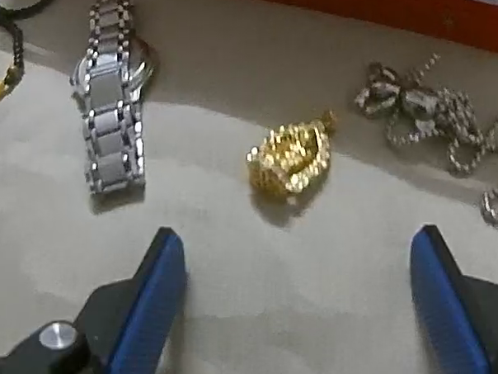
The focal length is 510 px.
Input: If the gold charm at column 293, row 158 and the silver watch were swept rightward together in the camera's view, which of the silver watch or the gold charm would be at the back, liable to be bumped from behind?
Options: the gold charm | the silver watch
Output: the silver watch
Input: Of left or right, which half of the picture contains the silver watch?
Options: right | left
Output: left
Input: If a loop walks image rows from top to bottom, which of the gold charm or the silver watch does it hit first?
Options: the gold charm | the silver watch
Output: the silver watch
